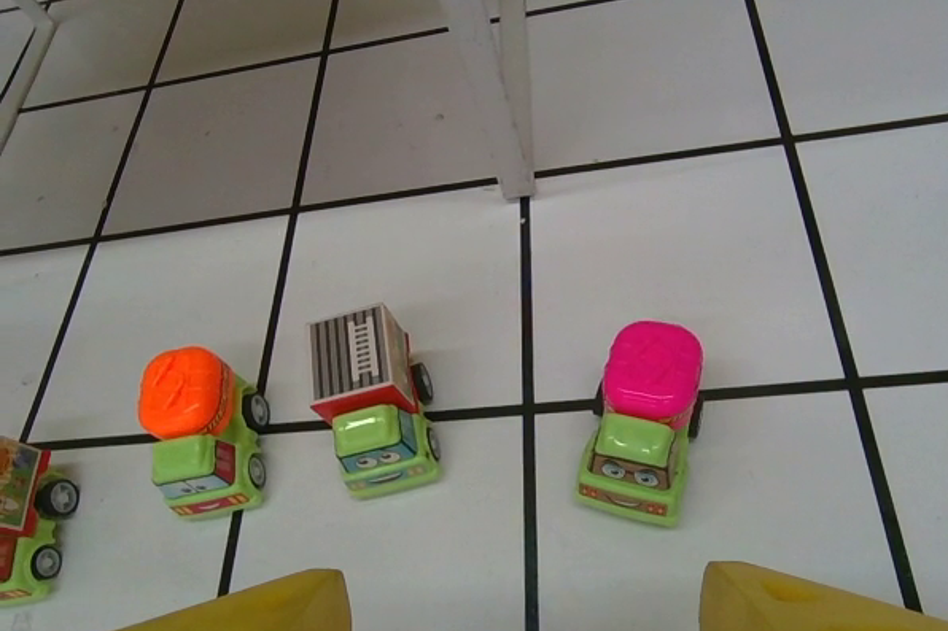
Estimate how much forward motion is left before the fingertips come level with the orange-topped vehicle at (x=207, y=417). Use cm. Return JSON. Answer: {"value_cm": 9.8}
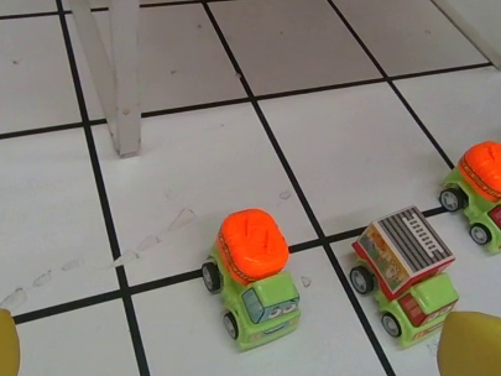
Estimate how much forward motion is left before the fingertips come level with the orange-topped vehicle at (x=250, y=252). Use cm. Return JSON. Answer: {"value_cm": 9.0}
